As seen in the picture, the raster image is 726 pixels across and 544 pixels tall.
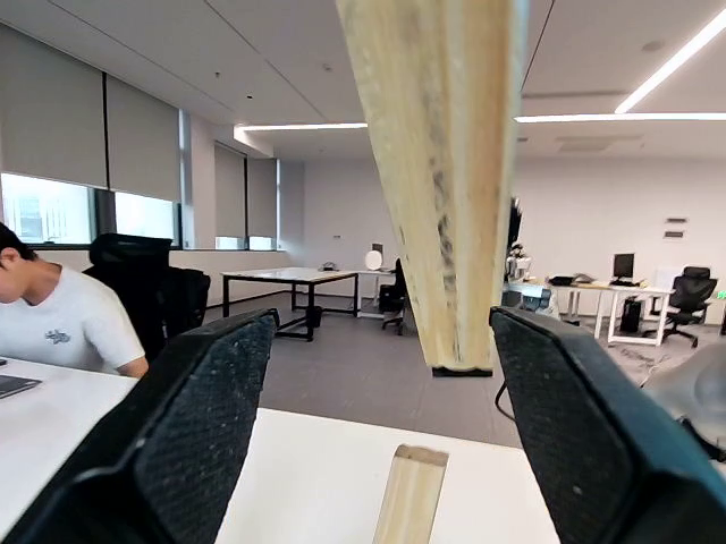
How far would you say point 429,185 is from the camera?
11.3cm

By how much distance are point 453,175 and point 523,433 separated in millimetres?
77

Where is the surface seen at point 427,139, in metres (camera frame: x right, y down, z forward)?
(0.017, -0.047, 0.105)

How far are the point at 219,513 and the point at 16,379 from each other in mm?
1060

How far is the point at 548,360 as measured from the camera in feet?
0.225

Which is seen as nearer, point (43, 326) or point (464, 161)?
point (464, 161)

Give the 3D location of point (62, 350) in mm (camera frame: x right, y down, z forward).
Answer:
(-834, 152, 923)

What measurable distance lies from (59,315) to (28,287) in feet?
0.342

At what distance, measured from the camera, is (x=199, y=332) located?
0.074 meters

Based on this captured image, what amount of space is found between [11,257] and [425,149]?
1.208 m

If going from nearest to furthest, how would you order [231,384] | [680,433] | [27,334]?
[680,433]
[231,384]
[27,334]

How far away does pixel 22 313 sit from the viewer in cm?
90.0

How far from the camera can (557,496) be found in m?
0.066

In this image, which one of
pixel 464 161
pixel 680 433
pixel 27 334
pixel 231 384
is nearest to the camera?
pixel 680 433

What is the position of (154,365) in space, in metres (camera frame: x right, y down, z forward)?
(-0.040, 0.013, 0.063)

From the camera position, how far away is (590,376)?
5.9cm

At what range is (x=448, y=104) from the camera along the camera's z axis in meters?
0.098

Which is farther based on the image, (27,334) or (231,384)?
(27,334)

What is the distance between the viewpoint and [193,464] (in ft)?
0.198

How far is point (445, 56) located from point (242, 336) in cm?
8.9

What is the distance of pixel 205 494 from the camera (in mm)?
65

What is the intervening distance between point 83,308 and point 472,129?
1.174 meters

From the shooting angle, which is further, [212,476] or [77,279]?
[77,279]
